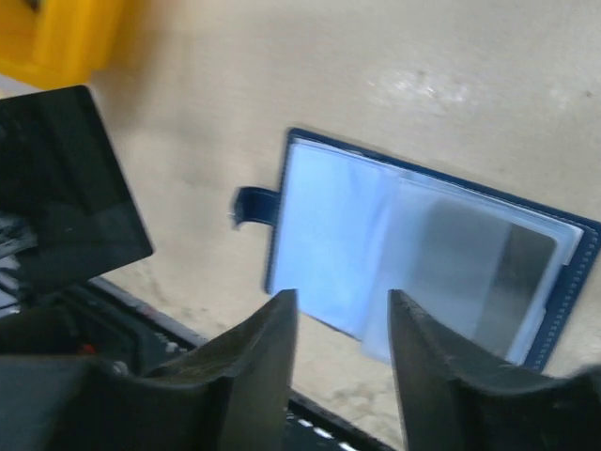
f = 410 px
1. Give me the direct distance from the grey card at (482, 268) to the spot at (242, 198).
approx. 13.4 cm
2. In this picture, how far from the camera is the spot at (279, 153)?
approx. 23.7 cm
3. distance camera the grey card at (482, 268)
approx. 17.2 cm
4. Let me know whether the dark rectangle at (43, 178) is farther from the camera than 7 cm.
yes
